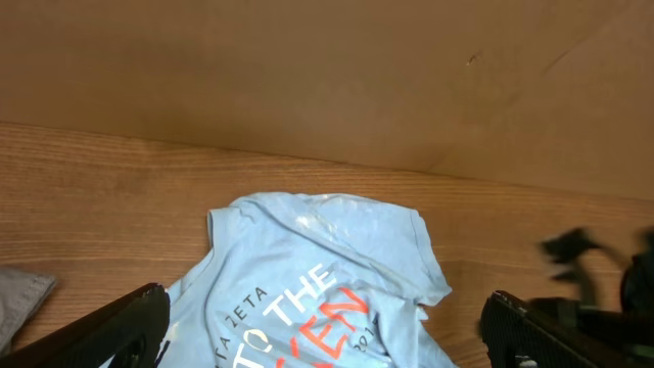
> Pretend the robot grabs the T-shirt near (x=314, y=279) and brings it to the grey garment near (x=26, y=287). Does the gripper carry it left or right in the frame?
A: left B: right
A
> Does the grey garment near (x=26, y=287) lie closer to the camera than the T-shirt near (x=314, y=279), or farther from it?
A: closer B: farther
A
